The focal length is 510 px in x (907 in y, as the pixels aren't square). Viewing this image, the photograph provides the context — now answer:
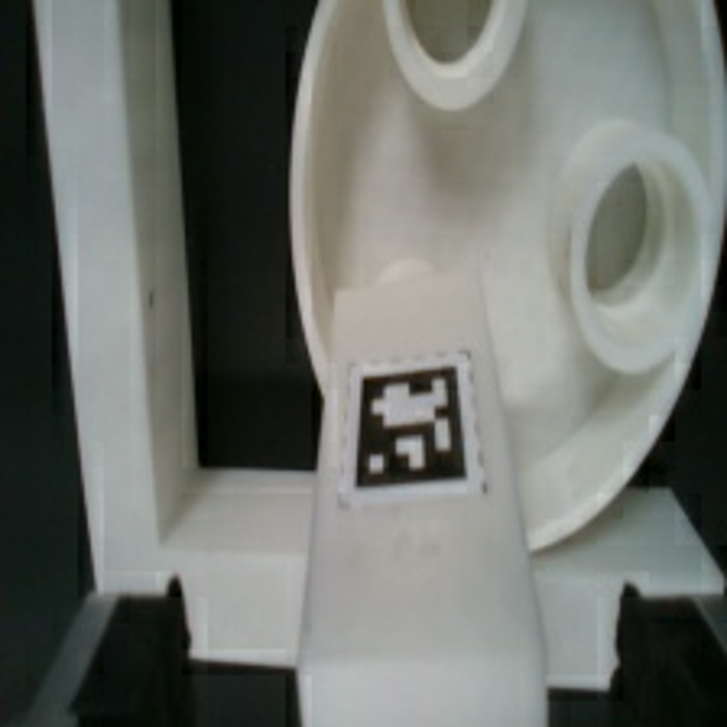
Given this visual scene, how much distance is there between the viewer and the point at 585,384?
14.5 cm

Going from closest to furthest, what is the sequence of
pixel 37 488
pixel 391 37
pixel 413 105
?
1. pixel 391 37
2. pixel 413 105
3. pixel 37 488

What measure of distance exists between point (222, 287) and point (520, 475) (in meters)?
0.095

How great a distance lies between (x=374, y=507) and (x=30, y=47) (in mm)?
133

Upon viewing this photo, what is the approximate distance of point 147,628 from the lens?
7.4 cm

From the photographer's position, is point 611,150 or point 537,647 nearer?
point 537,647

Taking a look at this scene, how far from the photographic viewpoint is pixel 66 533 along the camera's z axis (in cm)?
17.6

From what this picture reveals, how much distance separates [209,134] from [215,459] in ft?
0.191

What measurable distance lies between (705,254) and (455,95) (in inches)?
2.42

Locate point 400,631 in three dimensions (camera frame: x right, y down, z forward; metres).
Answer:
(0.005, 0.022, 0.075)

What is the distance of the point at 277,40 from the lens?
0.146 m

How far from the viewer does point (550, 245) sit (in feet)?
0.449

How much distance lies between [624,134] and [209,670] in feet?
0.526

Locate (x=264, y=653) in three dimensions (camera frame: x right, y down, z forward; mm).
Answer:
(-29, 47, 144)

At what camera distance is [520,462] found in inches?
5.91

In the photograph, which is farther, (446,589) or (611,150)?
(611,150)

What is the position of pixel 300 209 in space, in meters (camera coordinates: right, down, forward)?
(-0.016, -0.020, 0.123)

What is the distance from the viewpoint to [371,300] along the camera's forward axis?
12.3cm

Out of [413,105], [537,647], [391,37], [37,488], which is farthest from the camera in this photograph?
[37,488]

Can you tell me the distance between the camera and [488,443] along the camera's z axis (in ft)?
0.307

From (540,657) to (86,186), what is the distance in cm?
11.6

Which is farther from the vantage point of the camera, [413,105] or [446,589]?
[413,105]

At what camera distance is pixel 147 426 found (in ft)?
0.443
